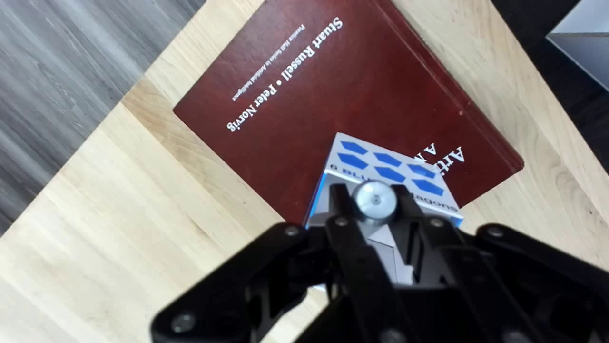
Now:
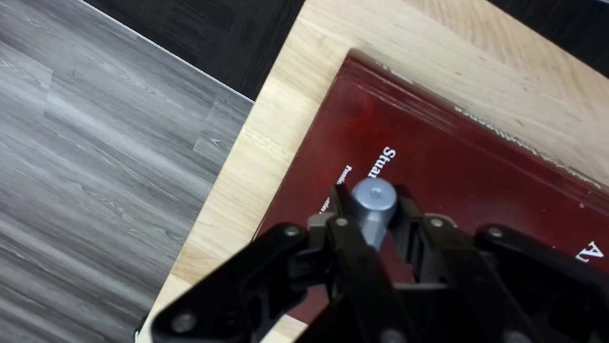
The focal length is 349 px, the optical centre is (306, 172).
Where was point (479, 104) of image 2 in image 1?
[417, 22]
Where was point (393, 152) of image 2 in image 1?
[339, 26]
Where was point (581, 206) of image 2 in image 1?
[460, 113]
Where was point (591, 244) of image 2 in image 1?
[458, 148]
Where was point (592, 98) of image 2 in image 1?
[497, 45]
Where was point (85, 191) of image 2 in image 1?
[41, 70]
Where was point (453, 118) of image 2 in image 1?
[391, 12]
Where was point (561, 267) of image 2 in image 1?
on the gripper
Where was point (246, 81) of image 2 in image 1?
hidden
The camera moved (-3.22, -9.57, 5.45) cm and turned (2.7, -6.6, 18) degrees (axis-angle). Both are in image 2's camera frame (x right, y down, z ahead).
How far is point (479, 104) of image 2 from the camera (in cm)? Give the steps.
Match in image 1: (417, 22)
Lens distortion: small
Corrected for the turn = (417, 22) rotated by (-2.7, 6.6, -18) degrees = (408, 3)
Disparity in y = 3 − 104 = -101 px
Pixels from centre = 3 − 172 = -169 px
Depth = (focal length × move down − pixels from centre × move ahead) ÷ disparity = (349 × (-9.57) − (-169) × 5.45) ÷ (-101) = (-3339.93 − (-921.05)) ÷ (-101) = -2418.88 ÷ (-101) = 23.9 cm
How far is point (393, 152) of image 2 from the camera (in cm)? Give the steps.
Match in image 1: (339, 26)
Lens distortion: small
Corrected for the turn = (339, 26) rotated by (-2.7, 6.6, -18) degrees = (334, 34)
Disparity in y = 34 − 152 = -118 px
Pixels from centre = 34 − 172 = -138 px
Depth = (focal length × move down − pixels from centre × move ahead) ÷ disparity = (349 × (-9.57) − (-138) × 5.45) ÷ (-118) = (-3339.93 − (-752.1)) ÷ (-118) = -2587.83 ÷ (-118) = 21.9 cm
